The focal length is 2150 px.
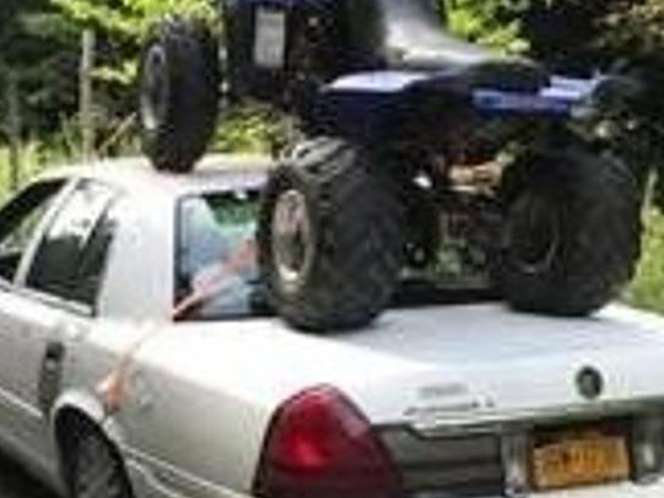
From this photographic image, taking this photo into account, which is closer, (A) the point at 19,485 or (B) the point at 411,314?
(B) the point at 411,314

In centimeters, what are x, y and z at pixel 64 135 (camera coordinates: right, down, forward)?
(-323, -137, 2596)

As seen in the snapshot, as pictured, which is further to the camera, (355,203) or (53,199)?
(53,199)

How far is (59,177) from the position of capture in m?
8.65

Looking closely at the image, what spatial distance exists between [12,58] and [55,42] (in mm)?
1606

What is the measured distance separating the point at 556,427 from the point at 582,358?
235mm

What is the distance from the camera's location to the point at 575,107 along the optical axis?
266 inches

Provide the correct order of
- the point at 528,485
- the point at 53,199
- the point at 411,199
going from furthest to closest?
the point at 53,199 > the point at 411,199 > the point at 528,485

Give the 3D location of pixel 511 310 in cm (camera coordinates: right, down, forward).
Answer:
(58, 20, 698)

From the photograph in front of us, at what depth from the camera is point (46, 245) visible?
27.0ft

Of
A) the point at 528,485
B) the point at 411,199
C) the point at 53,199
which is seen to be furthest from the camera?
the point at 53,199

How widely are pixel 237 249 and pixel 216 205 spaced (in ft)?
1.10

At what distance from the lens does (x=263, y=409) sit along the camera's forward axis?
6.03 metres

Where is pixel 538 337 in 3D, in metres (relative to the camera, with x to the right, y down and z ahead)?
(0.61, 0.27, 6.42)

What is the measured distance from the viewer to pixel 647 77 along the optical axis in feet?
77.7

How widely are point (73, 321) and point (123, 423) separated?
2.67ft

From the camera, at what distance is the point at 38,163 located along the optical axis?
22581mm

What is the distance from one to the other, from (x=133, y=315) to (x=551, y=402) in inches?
65.0

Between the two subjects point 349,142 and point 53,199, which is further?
point 53,199

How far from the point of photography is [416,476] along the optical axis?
5.90 metres

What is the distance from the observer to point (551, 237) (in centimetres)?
708

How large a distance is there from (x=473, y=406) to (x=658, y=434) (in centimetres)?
67

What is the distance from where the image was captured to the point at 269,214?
21.9 ft
